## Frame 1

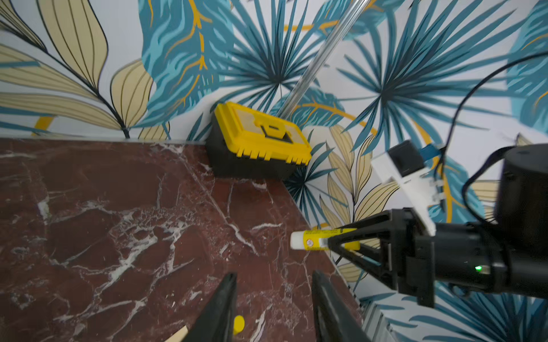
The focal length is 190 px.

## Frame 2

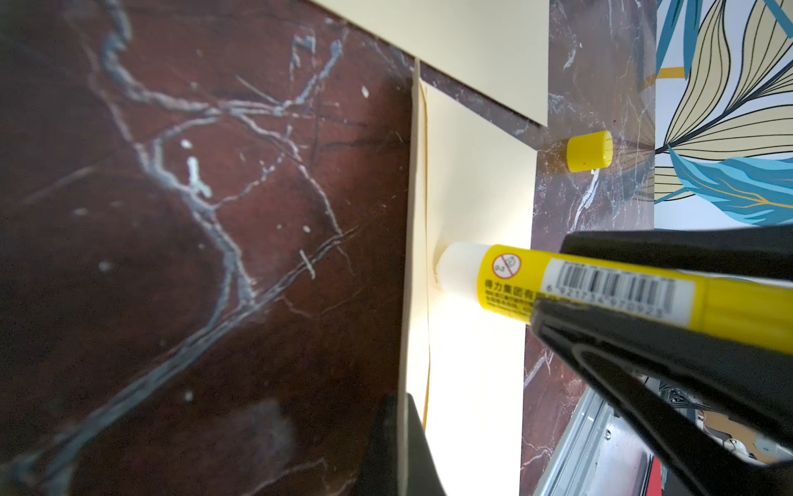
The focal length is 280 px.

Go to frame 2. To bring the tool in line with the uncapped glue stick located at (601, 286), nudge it right.
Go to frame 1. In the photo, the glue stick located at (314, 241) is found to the right of the gripper.
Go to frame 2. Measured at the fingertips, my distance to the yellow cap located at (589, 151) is 8.6 in.
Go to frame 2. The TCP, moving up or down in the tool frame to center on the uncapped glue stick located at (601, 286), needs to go 1.7 in up.
